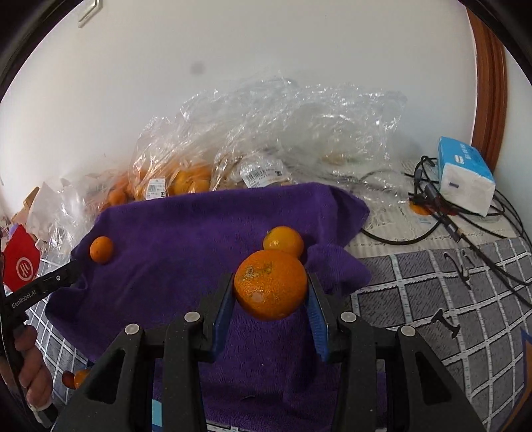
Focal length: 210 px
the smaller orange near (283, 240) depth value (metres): 0.16
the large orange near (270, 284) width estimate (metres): 0.04
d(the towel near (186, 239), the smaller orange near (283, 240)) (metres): 0.12
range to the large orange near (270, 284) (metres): 0.10
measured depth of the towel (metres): 0.22
